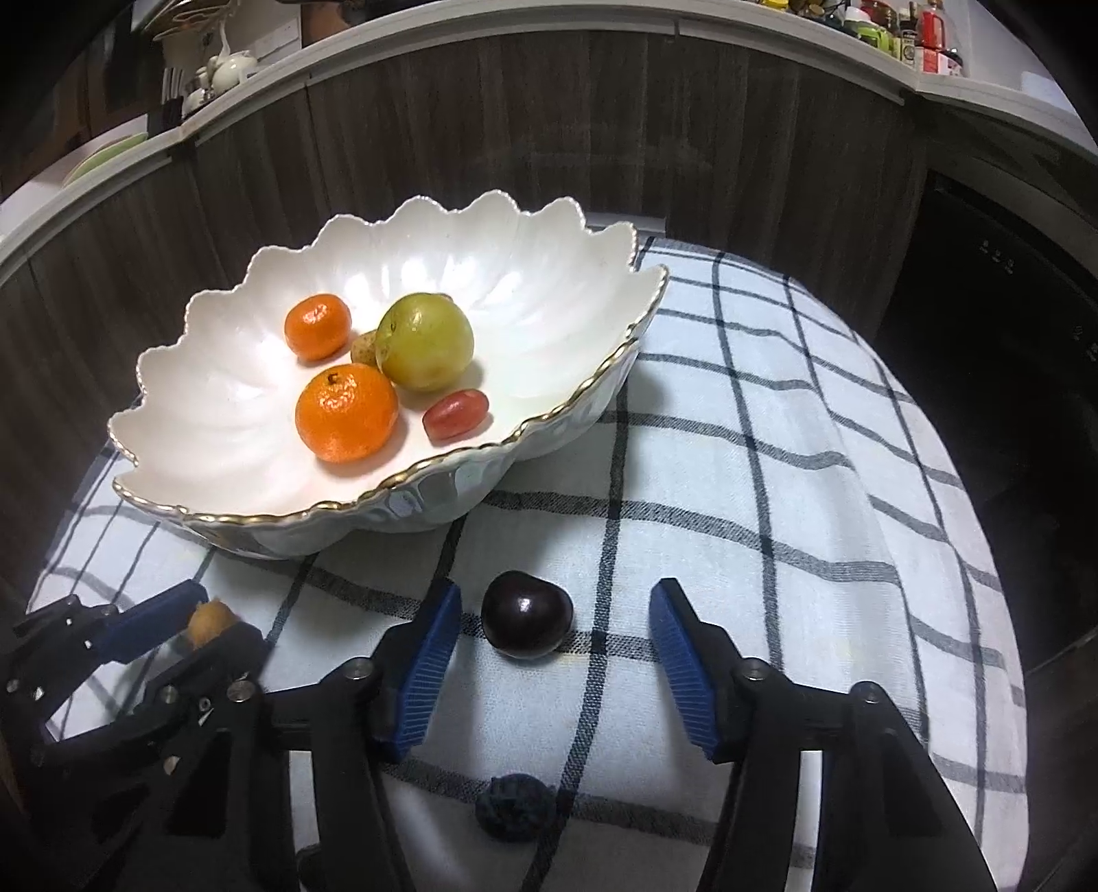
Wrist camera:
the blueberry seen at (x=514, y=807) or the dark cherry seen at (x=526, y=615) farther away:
The dark cherry.
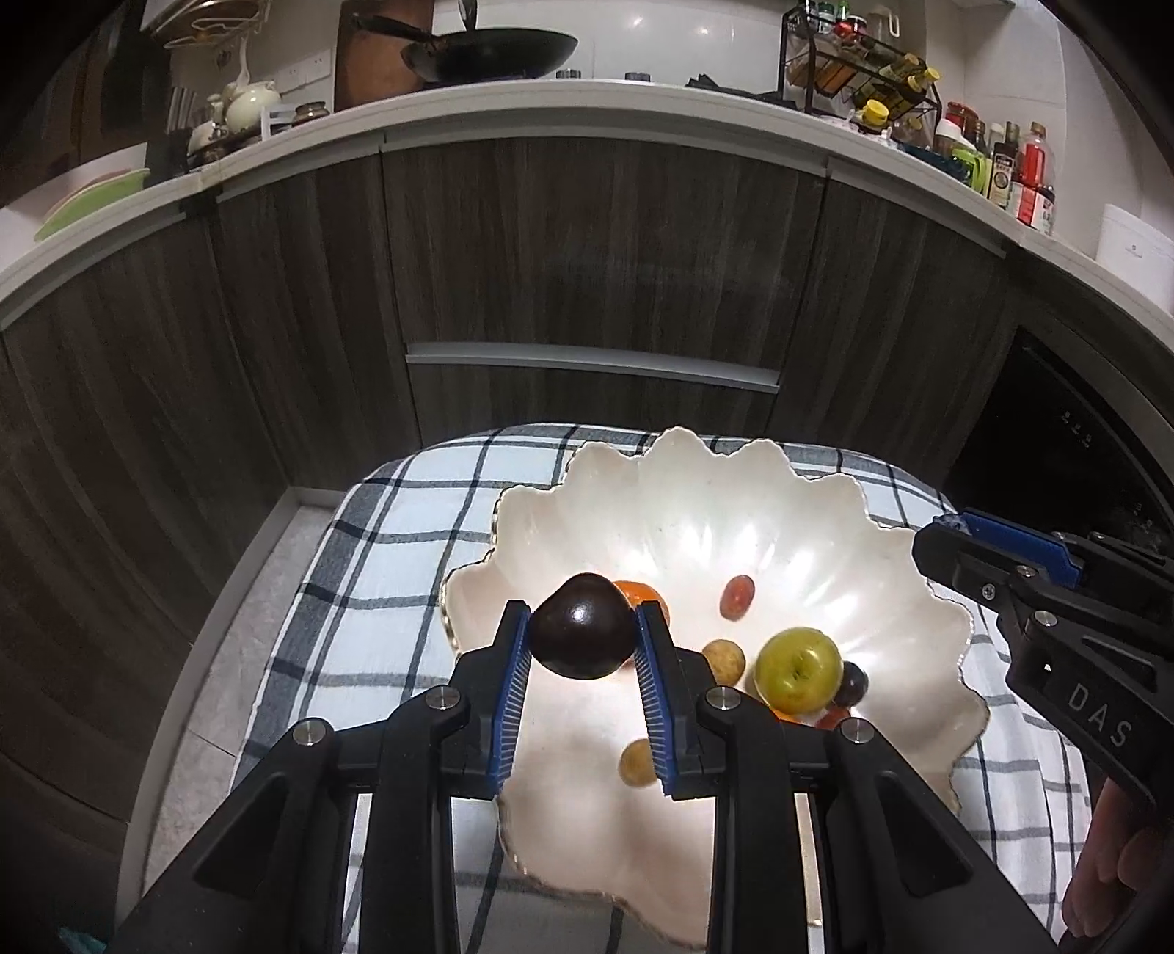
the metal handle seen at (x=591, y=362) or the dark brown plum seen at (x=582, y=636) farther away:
The metal handle.
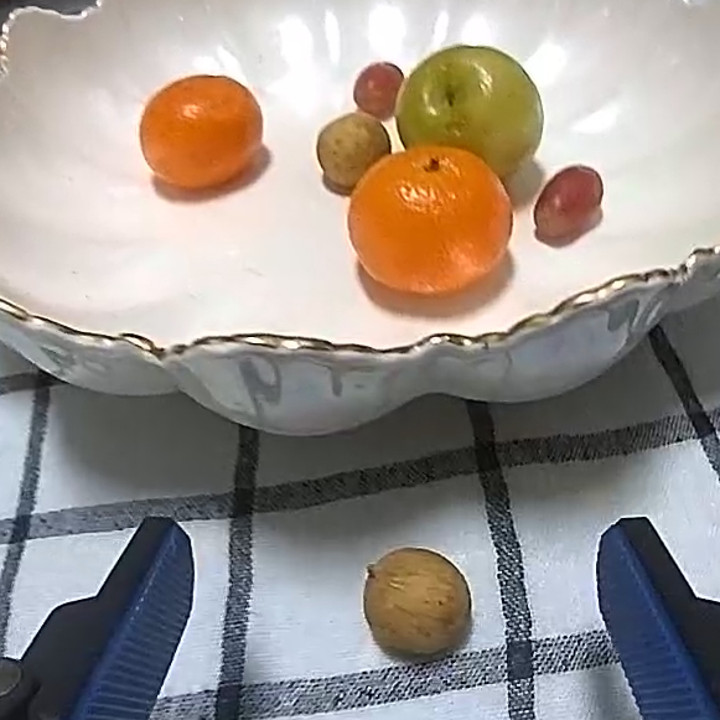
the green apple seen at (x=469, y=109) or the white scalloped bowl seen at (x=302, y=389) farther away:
The green apple.
